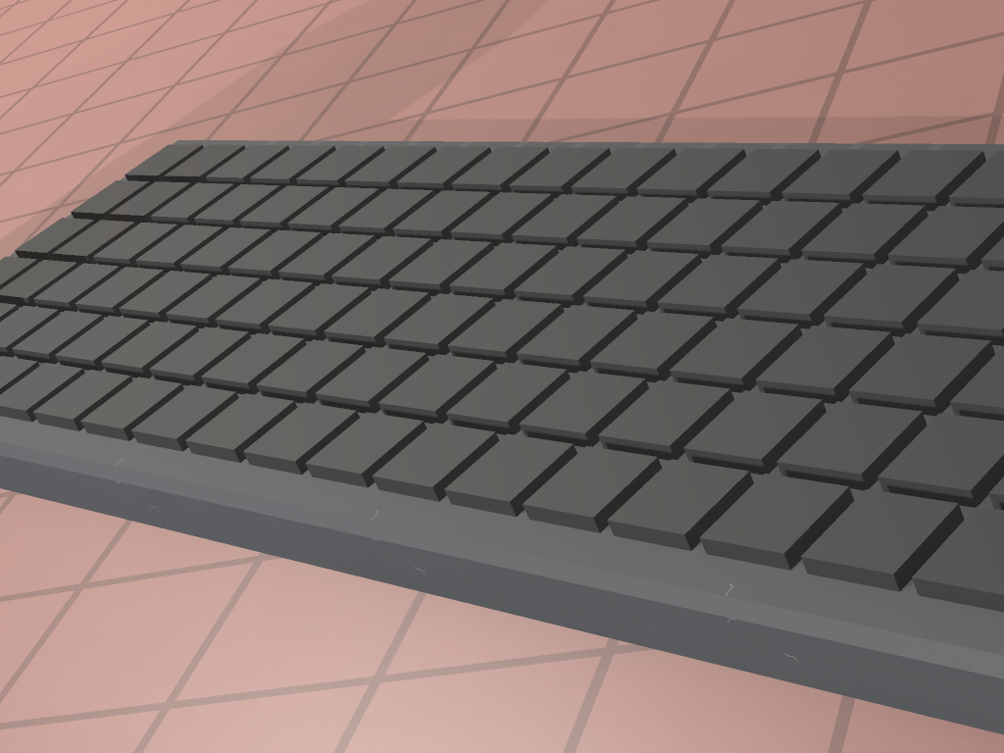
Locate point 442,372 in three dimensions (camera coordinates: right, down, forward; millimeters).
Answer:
(-11, -1, 395)

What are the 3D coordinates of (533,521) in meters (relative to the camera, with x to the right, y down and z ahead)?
(0.005, 0.023, 0.342)

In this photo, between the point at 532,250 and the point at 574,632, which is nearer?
the point at 574,632

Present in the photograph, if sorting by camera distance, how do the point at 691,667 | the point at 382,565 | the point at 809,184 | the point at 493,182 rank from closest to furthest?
the point at 691,667, the point at 382,565, the point at 809,184, the point at 493,182

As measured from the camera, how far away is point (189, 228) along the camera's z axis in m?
0.52

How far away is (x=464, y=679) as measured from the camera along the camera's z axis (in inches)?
13.28

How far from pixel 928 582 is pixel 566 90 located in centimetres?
28.8

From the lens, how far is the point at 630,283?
1.301ft

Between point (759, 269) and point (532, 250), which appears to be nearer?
point (759, 269)

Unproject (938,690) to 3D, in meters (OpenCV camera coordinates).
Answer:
(0.056, 0.040, 0.279)

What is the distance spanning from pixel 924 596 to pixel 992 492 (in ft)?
0.06

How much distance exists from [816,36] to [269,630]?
221 mm

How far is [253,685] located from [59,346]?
0.483 ft

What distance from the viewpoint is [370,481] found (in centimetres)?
37.4

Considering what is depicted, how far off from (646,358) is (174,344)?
129 millimetres

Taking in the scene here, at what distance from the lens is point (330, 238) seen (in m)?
0.47

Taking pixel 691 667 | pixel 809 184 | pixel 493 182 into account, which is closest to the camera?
pixel 691 667

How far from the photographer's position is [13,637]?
408mm

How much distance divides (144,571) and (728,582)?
0.14m

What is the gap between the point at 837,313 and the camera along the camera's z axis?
1.169 feet

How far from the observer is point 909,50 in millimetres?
487

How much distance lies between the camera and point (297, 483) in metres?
0.39
